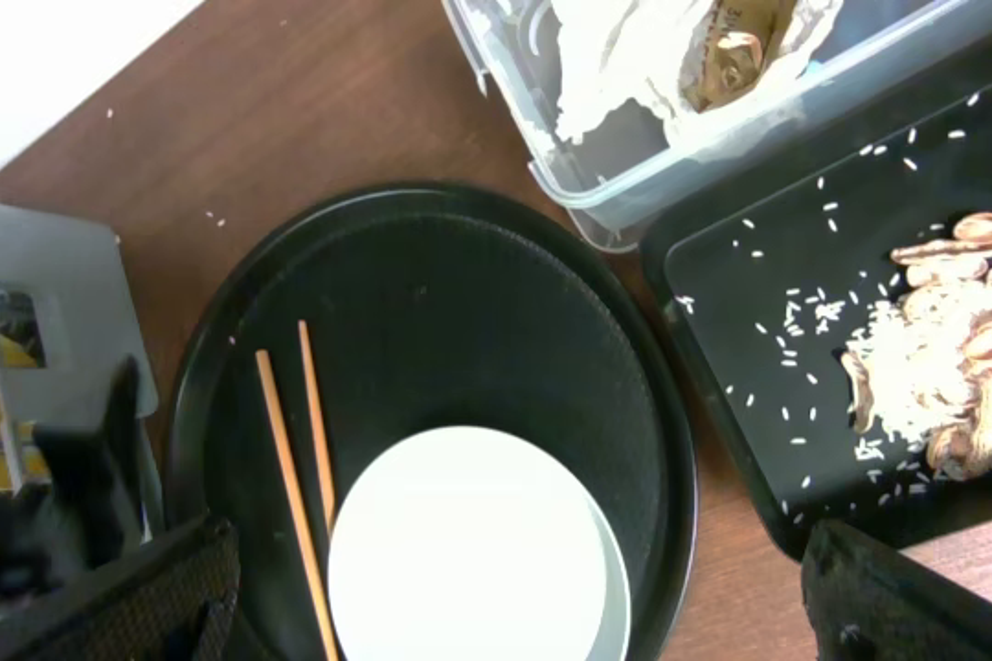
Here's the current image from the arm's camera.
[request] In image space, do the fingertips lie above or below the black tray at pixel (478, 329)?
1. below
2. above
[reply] 1.
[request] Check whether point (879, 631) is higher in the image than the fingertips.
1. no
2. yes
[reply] 1.
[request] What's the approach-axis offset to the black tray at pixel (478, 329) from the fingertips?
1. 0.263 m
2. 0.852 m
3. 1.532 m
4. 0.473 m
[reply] 1.
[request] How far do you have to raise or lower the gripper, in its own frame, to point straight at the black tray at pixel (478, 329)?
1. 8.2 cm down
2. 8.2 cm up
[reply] 1.
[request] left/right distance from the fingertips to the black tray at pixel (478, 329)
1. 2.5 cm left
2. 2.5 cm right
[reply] 1.
